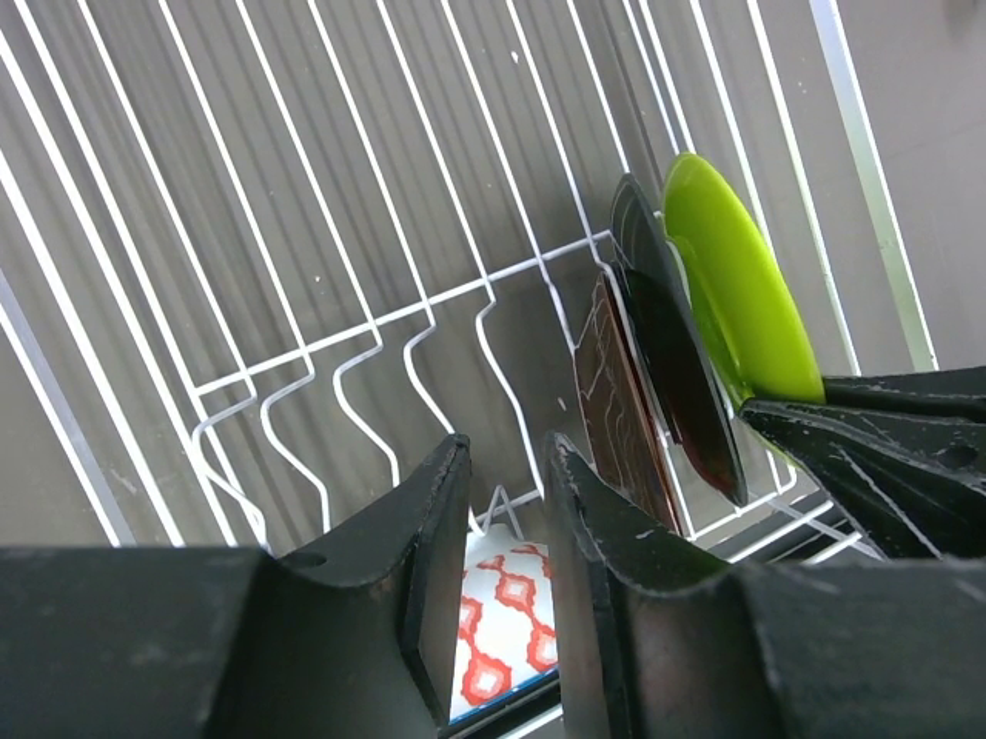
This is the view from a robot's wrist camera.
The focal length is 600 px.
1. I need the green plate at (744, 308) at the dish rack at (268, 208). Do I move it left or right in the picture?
left
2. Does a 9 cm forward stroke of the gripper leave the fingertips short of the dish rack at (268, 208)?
yes
